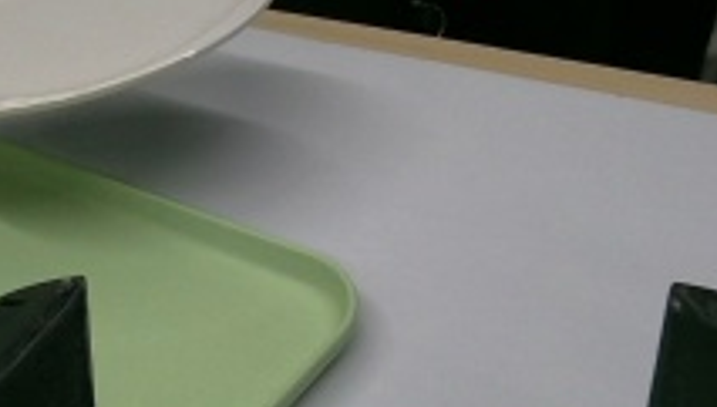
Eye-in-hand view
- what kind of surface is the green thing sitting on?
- a pale grey-blue tabletop
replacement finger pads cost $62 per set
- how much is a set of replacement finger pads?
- A set of replacement finger pads costs $62.
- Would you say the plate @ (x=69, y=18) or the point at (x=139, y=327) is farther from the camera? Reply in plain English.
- The plate @ (x=69, y=18) is further away.
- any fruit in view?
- No, there's no fruit in view.
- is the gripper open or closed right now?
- open
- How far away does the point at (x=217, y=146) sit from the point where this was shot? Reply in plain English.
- 381mm, roughly.
